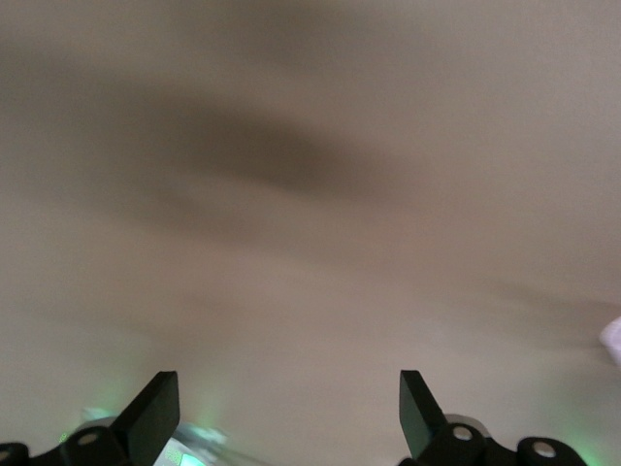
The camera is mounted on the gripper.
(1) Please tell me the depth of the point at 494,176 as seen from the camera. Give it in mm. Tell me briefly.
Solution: From the viewpoint of this photo, the point at 494,176 is 290 mm away.
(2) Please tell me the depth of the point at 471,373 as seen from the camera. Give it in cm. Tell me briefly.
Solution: The estimated depth of the point at 471,373 from the camera is 48.1 cm.
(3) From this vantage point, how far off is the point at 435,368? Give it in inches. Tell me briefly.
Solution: In camera coordinates, the point at 435,368 has a depth of 18.5 in.
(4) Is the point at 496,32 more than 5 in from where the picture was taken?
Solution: yep
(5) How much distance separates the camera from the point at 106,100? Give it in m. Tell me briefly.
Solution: The point at 106,100 is at a depth of 0.246 m.
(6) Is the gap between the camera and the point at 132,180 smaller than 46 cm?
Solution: yep
